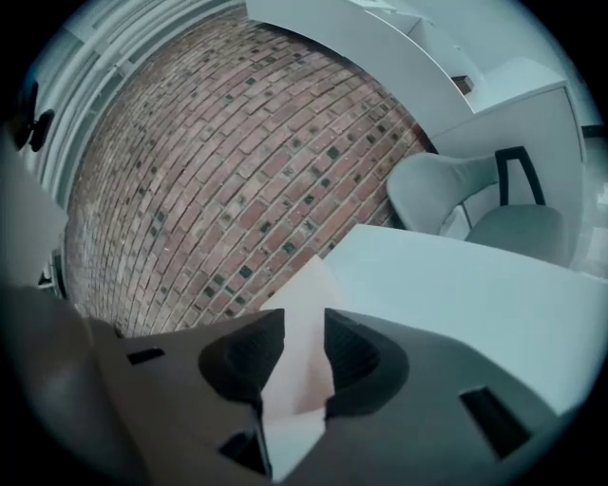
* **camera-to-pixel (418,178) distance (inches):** 16.3
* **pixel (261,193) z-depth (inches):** 18.5
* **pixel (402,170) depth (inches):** 17.1
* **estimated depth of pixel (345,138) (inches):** 18.4
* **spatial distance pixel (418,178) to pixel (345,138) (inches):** 12.2
